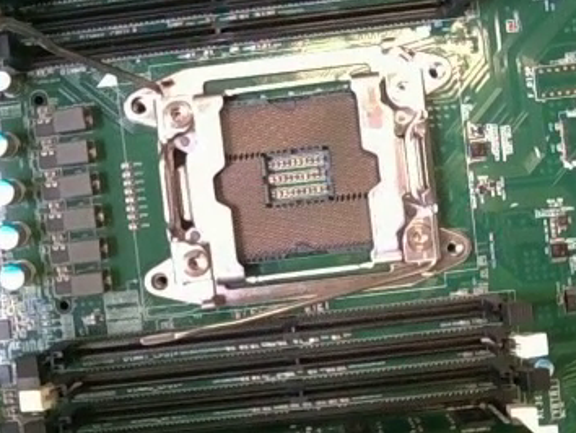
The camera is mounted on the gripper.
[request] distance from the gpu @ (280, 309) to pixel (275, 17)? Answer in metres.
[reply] I can't see the gpu here.
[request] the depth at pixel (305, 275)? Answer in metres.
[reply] Looks like 0.20 metres.
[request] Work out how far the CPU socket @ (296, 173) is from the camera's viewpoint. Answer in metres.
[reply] About 0.20 metres.
